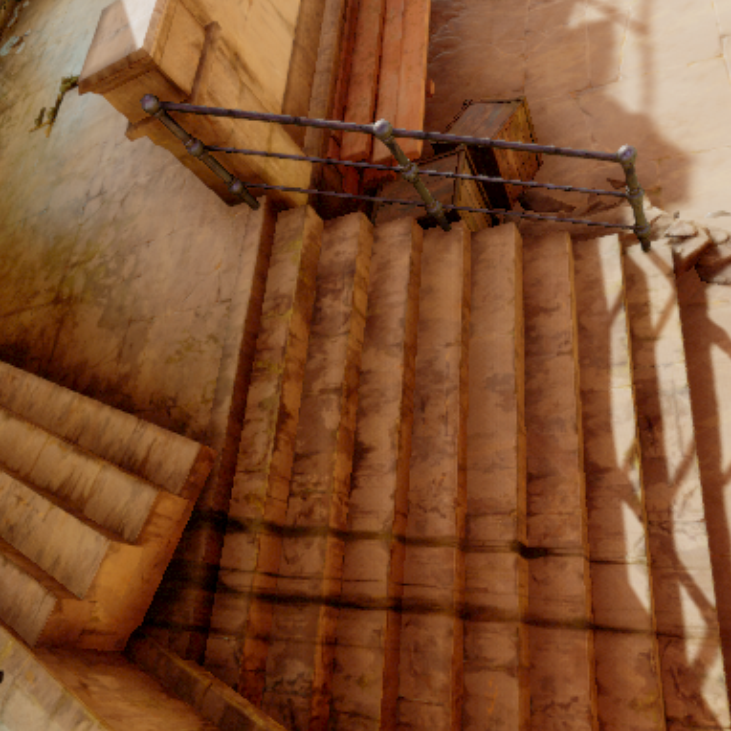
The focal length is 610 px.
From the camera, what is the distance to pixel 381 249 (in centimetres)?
413

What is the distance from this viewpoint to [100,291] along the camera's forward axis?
4658 millimetres

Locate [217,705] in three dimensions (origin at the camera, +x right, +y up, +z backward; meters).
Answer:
(-0.68, -1.55, -2.74)

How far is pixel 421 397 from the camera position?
3727 millimetres

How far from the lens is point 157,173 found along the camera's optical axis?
4.93 metres

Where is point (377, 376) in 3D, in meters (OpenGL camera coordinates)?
(0.08, -0.07, -3.73)

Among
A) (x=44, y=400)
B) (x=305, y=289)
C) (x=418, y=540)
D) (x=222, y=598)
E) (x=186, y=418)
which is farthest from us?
(x=44, y=400)

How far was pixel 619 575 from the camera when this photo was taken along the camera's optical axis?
331 cm

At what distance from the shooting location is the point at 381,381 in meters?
3.70

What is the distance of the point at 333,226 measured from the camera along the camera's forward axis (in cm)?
418

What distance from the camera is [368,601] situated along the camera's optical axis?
10.4 ft

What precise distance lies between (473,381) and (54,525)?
8.18 ft

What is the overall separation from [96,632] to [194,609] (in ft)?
1.57

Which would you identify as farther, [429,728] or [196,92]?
[196,92]

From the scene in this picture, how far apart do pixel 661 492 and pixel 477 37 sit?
17.1ft

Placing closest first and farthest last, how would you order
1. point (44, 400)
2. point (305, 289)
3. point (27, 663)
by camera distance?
1. point (27, 663)
2. point (305, 289)
3. point (44, 400)

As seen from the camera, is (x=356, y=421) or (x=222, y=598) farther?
(x=356, y=421)

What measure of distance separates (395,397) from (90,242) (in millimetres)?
3050

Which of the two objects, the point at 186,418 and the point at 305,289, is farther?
the point at 305,289

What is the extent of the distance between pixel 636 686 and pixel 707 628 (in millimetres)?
490

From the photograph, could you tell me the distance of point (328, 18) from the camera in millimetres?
5136

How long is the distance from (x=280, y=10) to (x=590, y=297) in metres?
3.07

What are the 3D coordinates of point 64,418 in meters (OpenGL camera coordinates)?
(-1.98, -0.35, -4.00)
